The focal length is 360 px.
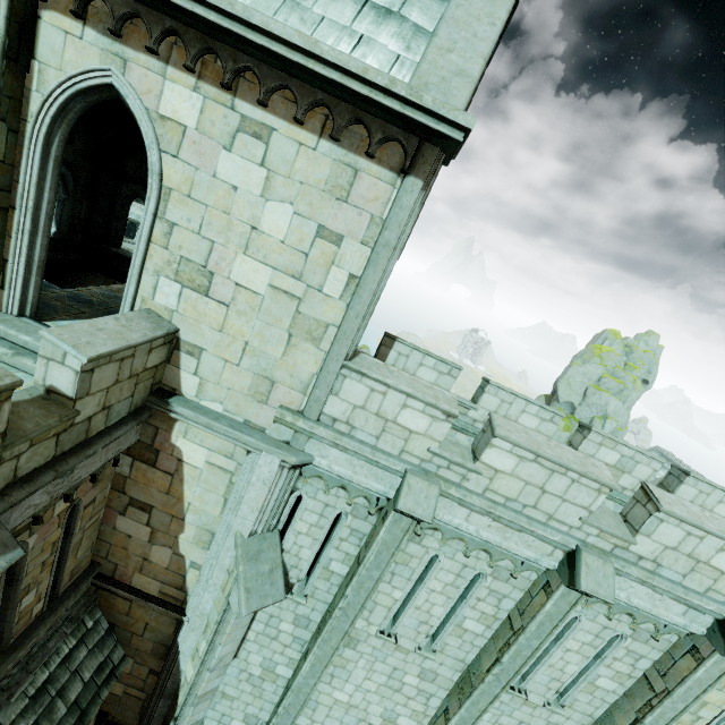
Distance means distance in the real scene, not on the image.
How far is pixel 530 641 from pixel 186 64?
11344 mm

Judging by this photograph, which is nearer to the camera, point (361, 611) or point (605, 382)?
point (361, 611)

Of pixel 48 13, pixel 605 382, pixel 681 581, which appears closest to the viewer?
pixel 48 13

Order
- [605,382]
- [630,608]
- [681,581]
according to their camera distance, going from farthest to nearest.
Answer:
[605,382] → [630,608] → [681,581]

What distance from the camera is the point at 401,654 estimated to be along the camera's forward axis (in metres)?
8.16

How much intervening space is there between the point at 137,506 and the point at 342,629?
487 centimetres

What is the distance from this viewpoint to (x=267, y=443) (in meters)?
6.44

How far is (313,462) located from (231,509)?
1952 mm

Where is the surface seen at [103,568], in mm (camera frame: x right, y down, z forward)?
(-5696, 4524, 7977)

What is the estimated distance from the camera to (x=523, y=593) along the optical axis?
7.40 m

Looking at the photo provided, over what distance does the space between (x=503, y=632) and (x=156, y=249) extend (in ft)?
32.3

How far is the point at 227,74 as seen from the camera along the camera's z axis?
507 centimetres

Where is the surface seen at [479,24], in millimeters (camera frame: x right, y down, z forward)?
(1516, -4373, 4688)

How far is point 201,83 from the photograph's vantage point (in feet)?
17.1

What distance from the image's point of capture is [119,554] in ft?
25.7

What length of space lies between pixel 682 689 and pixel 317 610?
23.9 feet

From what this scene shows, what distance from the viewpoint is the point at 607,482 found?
248 inches

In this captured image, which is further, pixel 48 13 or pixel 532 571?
pixel 532 571

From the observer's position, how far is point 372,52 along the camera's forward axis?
14.8 feet

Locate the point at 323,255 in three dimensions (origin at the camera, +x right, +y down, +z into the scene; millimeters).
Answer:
(-617, -1689, 5719)

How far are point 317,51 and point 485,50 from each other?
7.04 feet

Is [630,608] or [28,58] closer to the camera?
[28,58]

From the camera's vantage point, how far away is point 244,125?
531 cm
